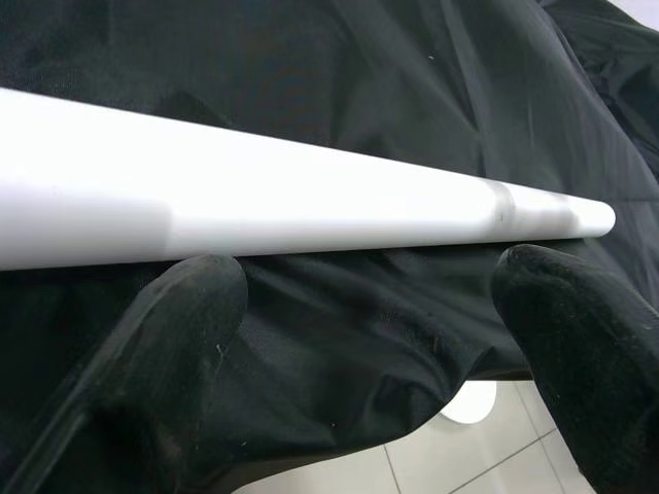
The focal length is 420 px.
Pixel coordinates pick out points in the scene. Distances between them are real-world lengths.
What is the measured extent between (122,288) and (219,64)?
77 mm

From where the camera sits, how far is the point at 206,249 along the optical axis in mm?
110

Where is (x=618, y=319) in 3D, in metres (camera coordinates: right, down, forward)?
(0.044, 0.012, 0.066)

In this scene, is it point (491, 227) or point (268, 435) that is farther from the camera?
point (491, 227)

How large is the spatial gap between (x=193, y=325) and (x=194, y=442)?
0.85 inches

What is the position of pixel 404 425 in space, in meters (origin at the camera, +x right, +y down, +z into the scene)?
(0.020, 0.054, 0.126)

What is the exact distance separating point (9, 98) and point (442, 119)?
15.9cm

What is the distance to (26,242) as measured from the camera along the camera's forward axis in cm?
8.8

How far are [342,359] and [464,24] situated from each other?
0.205m

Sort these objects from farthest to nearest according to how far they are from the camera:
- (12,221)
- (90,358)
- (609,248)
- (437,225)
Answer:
(609,248) → (437,225) → (12,221) → (90,358)

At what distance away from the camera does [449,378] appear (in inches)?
5.36

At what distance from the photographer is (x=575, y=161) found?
251 millimetres

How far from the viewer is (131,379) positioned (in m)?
0.060

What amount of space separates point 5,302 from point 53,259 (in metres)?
0.018

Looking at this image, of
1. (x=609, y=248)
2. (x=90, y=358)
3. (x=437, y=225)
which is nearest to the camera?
(x=90, y=358)

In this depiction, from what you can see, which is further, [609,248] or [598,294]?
[609,248]

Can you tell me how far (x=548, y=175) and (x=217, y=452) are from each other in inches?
8.31

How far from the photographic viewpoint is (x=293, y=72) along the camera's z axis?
151 mm

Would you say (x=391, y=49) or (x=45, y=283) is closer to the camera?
(x=45, y=283)

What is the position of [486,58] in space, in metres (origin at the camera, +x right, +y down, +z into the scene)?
(0.084, -0.105, 0.237)

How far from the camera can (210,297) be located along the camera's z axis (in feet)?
0.263

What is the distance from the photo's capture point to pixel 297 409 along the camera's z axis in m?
0.115

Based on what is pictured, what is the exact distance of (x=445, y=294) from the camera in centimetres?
15.5
